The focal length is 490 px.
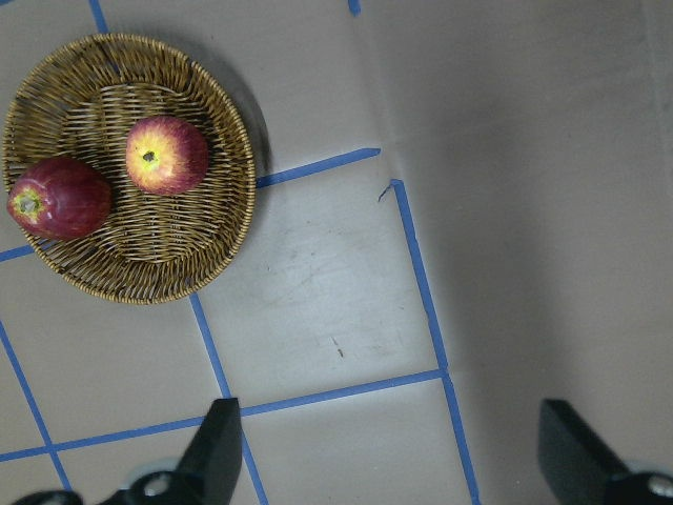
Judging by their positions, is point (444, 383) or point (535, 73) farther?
point (444, 383)

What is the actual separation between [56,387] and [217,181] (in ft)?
1.031

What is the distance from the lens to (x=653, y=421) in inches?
19.43

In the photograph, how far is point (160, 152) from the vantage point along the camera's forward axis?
0.415 meters

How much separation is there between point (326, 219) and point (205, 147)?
0.131 metres

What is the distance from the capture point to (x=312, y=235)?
48.8cm

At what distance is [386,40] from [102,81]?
271 millimetres

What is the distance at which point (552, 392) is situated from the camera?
49.8cm

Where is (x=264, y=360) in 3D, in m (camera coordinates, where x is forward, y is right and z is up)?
(0.525, -0.087, -0.116)

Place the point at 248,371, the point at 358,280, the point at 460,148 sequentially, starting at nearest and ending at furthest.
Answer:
1. the point at 460,148
2. the point at 358,280
3. the point at 248,371

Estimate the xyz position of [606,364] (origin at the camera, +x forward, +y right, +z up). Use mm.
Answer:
(486, 259, -112)

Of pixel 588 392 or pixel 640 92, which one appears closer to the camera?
pixel 640 92

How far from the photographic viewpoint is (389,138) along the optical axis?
1.505 feet

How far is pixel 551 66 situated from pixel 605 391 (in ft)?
1.049

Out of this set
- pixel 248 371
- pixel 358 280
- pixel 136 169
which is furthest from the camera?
pixel 248 371

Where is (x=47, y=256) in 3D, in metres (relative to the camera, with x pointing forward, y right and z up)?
(0.483, -0.294, -0.004)

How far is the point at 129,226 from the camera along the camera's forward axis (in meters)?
0.500

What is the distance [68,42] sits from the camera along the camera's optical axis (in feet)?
1.539

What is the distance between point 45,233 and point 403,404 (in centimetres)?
38.3

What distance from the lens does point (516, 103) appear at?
1.443 feet

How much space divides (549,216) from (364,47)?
0.756 ft

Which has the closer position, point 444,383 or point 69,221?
point 69,221

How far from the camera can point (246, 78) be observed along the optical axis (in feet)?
1.507
